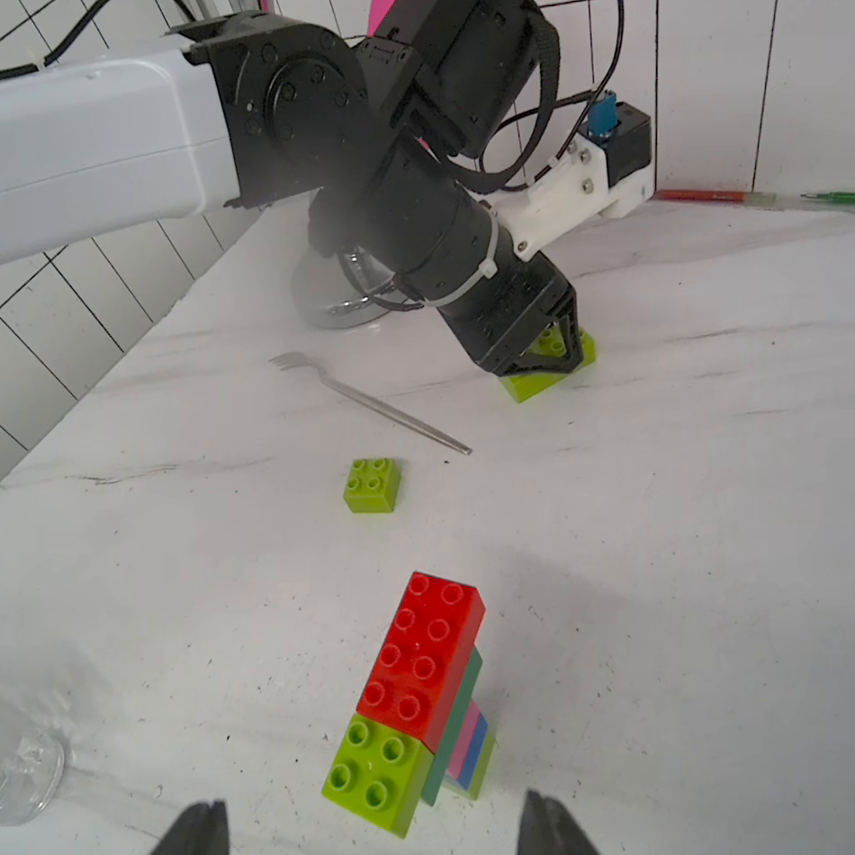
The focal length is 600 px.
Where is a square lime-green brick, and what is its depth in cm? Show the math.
Pixel: (378, 775)
Edge pixels: (335, 759), (421, 792)
Size in the image = sqrt((421 - 335)^2 + (792 - 759)^2) = 92 px
Physical size: about 3.5 cm
Depth = focal length * physical size / size in the image = 600 * 3.5 / 92 = 22.8 cm
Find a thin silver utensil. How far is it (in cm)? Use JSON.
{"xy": [294, 359], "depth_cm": 56.7}
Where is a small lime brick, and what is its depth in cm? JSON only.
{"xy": [522, 385], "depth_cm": 43.2}
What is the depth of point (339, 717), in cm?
35.1
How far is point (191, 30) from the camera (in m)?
0.254
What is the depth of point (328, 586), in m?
0.406
